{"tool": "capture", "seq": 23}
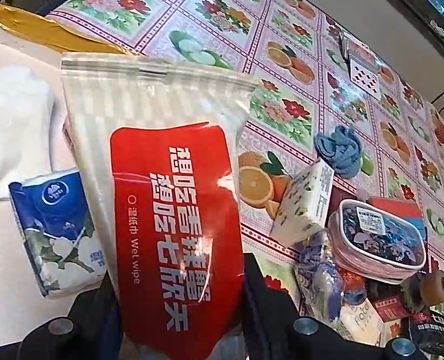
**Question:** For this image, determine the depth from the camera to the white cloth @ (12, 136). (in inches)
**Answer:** 7.6 inches

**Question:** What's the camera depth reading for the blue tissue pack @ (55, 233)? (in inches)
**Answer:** 6.9 inches

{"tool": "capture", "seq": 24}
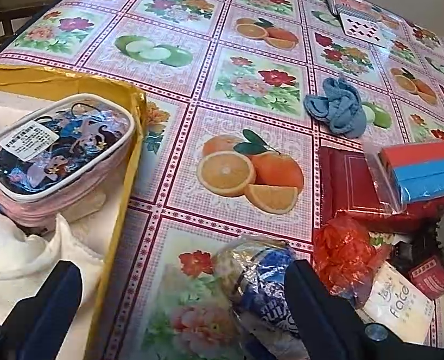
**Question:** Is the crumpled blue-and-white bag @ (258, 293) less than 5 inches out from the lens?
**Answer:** nope

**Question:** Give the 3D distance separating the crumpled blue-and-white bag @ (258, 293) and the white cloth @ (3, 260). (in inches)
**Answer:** 5.5 inches

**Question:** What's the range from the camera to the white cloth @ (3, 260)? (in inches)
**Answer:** 5.3 inches

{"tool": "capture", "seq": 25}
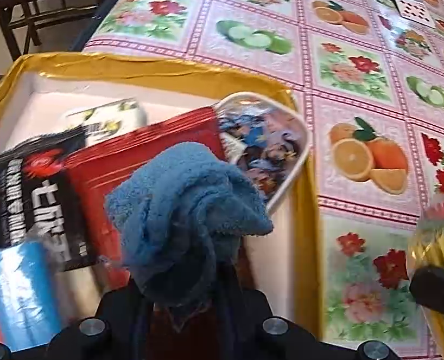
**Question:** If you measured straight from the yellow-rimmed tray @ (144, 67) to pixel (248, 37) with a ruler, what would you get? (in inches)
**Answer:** 5.9 inches

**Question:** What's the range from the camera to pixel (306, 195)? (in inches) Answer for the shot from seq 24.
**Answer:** 10.8 inches

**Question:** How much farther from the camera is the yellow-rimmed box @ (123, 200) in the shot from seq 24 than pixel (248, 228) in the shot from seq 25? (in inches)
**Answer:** 3.0 inches

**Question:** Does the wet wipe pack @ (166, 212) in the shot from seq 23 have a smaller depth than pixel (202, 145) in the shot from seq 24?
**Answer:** yep

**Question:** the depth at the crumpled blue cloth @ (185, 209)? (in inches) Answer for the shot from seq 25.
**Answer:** 3.8 inches

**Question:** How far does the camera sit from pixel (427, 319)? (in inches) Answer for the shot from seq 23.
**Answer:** 13.1 inches

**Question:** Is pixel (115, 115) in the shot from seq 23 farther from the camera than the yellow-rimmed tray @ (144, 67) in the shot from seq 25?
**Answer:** nope

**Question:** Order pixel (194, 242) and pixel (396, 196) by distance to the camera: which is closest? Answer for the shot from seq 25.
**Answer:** pixel (194, 242)

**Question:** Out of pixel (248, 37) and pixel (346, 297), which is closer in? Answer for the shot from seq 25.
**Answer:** pixel (346, 297)

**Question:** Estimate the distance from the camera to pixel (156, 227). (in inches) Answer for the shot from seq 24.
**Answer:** 9.0 inches

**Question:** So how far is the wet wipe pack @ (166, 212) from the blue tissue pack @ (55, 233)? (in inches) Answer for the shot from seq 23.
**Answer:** 4.5 inches

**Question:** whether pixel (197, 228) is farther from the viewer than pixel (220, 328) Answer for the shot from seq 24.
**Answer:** yep

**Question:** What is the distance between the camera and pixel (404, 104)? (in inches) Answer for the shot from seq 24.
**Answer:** 15.7 inches

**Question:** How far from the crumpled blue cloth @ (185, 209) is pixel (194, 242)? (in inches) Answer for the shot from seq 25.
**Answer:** 0.4 inches

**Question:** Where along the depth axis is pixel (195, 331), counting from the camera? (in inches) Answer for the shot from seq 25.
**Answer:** 5.4 inches

